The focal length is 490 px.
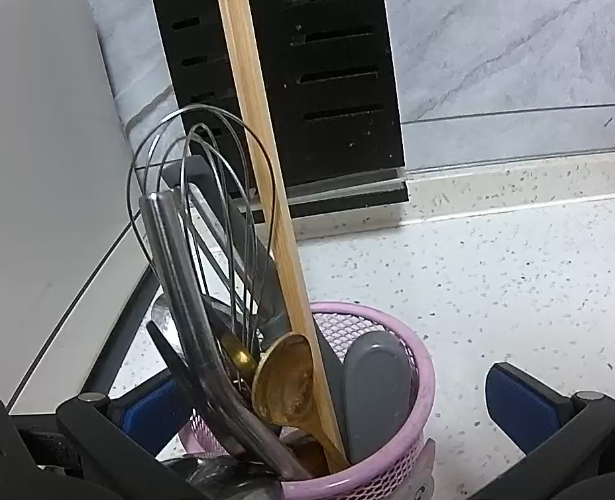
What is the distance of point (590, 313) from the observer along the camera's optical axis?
0.903 feet

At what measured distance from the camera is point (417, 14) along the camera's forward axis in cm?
33.9

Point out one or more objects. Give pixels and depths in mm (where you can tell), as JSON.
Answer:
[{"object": "black slotted knife block", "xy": [284, 41], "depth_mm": 310}, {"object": "steel whisk", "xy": [191, 221]}, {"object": "grey spatula", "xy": [376, 378], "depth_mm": 141}, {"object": "white speckled bench", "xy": [568, 287], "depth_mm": 301}, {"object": "brass spoon", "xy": [284, 386]}]

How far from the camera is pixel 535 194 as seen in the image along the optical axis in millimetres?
393

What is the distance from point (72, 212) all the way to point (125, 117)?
12.6 centimetres

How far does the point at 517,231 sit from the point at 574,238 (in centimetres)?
4.7

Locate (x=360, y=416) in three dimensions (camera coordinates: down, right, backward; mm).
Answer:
(48, 15, -138)

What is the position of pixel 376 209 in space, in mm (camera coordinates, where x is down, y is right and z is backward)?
(-34, 57, -410)

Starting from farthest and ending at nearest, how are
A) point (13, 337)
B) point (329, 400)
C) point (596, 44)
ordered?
1. point (596, 44)
2. point (13, 337)
3. point (329, 400)

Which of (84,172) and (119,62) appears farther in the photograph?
(119,62)

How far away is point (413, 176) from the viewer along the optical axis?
1.318ft

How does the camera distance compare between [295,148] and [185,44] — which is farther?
[295,148]

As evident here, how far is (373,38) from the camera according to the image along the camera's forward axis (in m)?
0.30

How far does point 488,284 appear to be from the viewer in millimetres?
325

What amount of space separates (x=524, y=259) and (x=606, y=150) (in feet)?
0.50

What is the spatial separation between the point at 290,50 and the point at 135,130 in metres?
0.16

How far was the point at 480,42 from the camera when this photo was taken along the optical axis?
346 millimetres

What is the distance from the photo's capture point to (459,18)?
0.34 meters
